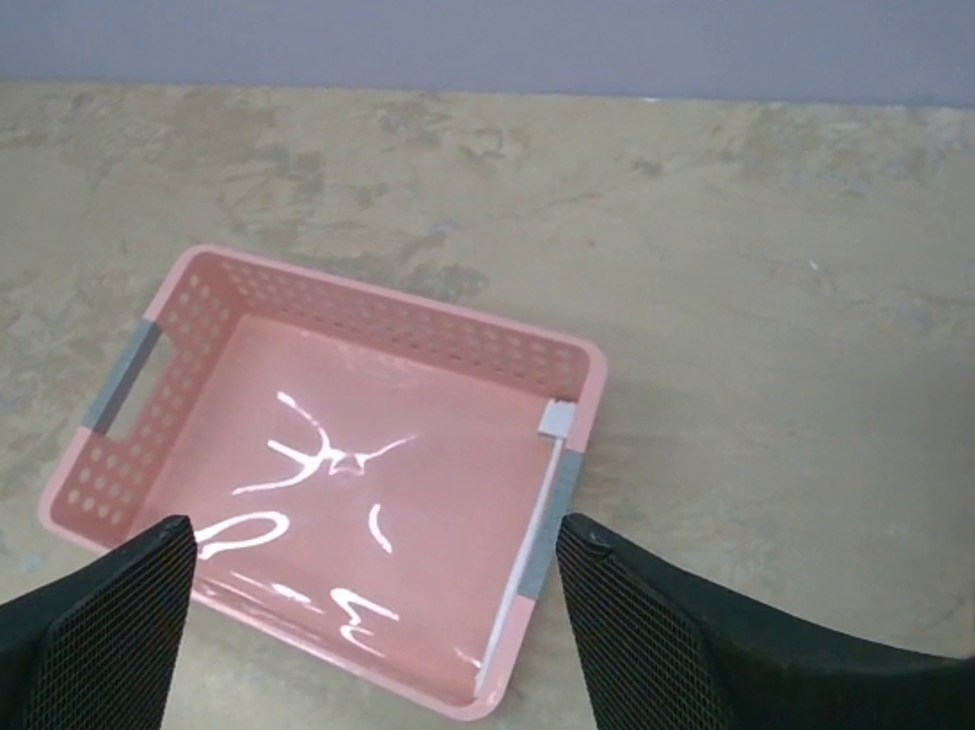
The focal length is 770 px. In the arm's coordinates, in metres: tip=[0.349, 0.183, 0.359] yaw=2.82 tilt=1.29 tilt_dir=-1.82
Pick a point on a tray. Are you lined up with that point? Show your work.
Tray: pixel (329, 430)
Going straight down, the gripper lands at: (530, 701)
Error right in the image ≈ -0.118 m
Error up in the image ≈ 0.175 m
Image right, in the arm's axes = (cos(yaw), sin(yaw)) = (cos(2.82), sin(2.82)) = (-0.949, 0.316)
Image up, in the arm's axes = (-sin(yaw), cos(yaw)) = (-0.316, -0.949)
Move = error right × image right + error up × image up = -0.118 × (-0.949, 0.316) + 0.175 × (-0.316, -0.949) = (0.057, -0.203) m
Target = tip + move = (0.349, 0.183) + (0.057, -0.203) = (0.406, -0.020) m
Length of the move = √(0.057² + (-0.203)²) = 0.211 m
Lined up (within 0.02 m)? 0.211 ≥ 0.02, so no
